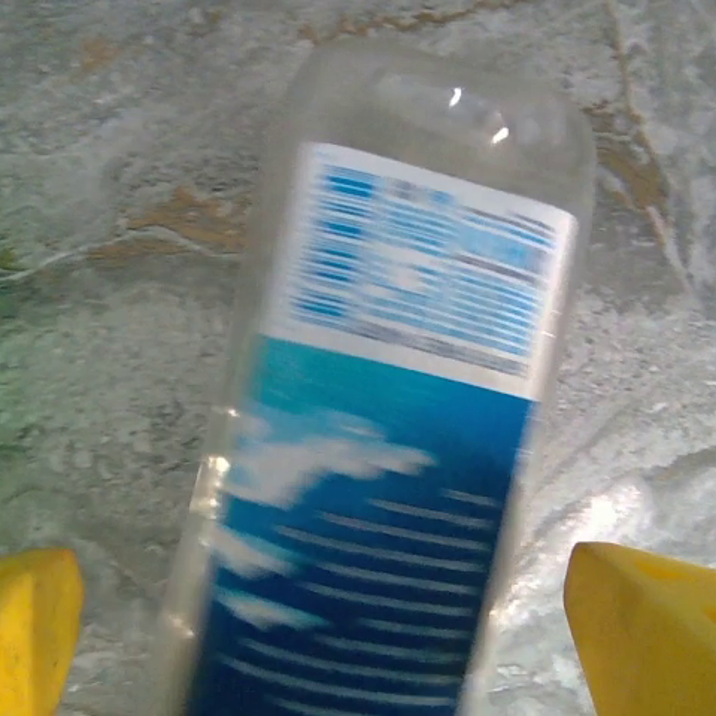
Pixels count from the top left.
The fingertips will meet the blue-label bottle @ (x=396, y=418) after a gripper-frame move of 10 millimetres to the right, 32 millimetres up and 3 millimetres back.
